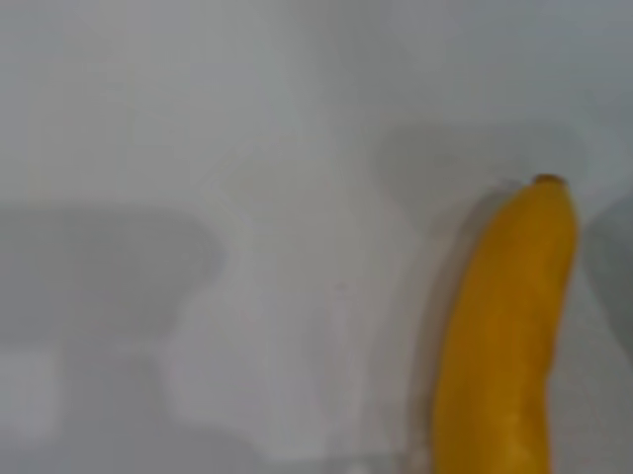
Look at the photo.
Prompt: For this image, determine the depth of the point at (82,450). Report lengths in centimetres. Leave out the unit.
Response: 20

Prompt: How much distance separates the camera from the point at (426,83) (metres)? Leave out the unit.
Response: 0.26

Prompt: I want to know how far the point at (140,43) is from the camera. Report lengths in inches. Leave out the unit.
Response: 10

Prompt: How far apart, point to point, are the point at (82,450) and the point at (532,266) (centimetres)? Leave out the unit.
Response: 16

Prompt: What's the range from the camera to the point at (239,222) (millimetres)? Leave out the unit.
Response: 232

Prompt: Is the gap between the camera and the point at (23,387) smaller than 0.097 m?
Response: no

